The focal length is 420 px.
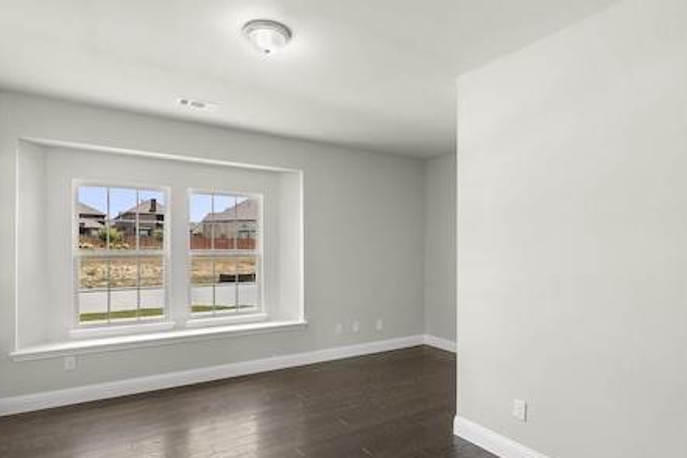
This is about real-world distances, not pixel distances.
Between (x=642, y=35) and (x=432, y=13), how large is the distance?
1015 millimetres

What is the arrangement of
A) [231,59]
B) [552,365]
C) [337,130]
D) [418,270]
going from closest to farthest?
[552,365]
[231,59]
[337,130]
[418,270]

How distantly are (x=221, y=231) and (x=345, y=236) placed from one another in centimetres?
143

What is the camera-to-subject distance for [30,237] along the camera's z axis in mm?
3743

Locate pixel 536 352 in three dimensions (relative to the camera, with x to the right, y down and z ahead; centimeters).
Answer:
(114, 73, 242)

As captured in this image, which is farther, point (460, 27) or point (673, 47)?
point (460, 27)

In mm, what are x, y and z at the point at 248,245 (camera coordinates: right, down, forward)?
(-1094, 201, 4975)

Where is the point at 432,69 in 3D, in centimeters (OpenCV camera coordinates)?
(62, -109, 293)

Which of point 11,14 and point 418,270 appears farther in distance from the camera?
point 418,270

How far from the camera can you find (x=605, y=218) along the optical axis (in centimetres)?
212

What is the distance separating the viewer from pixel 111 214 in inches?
165

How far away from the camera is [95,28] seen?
2484 mm

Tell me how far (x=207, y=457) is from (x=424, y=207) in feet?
13.6

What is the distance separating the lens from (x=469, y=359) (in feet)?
9.39

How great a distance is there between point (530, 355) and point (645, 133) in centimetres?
134

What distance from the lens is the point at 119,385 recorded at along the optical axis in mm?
3801

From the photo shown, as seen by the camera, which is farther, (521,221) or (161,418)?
(161,418)

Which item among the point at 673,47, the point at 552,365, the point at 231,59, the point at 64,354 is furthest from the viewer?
the point at 64,354

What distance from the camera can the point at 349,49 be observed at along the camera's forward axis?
268 cm

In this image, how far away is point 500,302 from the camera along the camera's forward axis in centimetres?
266

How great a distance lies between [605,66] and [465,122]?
3.14 feet

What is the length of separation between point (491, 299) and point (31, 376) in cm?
366

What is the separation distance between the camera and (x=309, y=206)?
16.1 feet
